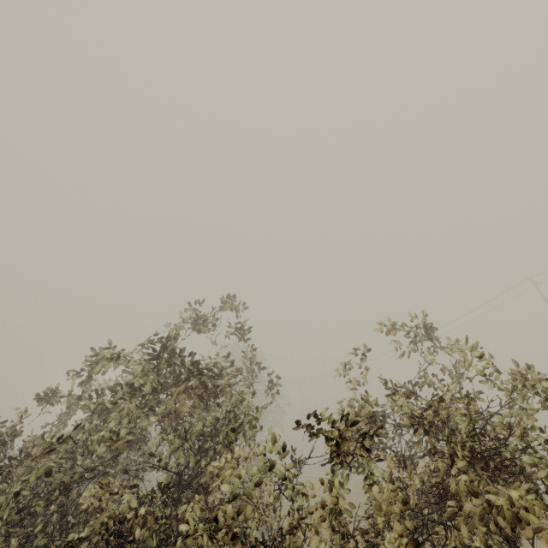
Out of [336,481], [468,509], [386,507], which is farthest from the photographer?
[468,509]

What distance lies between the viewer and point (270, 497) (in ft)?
11.0

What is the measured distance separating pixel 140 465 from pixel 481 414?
659cm

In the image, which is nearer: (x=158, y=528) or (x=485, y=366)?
(x=485, y=366)

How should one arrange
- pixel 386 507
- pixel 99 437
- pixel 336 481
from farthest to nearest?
1. pixel 99 437
2. pixel 336 481
3. pixel 386 507

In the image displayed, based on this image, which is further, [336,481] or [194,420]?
[194,420]

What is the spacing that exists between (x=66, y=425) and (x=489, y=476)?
22.7ft

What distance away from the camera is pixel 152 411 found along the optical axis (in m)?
4.66

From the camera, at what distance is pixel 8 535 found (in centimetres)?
426

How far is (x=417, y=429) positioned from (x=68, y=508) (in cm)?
600

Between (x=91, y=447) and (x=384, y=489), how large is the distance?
5097 mm

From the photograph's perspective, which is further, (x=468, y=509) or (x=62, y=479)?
(x=62, y=479)

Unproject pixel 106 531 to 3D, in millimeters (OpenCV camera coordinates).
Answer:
(-1971, 3030, 3227)

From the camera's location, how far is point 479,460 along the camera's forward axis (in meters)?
2.64

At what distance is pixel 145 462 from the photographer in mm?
4289

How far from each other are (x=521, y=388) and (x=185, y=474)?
18.5 feet

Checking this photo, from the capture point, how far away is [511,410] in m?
3.04

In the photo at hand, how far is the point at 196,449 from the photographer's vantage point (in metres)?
5.17

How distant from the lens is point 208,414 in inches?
198

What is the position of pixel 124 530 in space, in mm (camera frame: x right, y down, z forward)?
(-1968, 3378, 3609)

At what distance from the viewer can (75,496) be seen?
5316 millimetres

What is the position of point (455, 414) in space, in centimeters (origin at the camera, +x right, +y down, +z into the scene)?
(217, 168, 328)

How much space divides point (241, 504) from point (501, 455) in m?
2.94
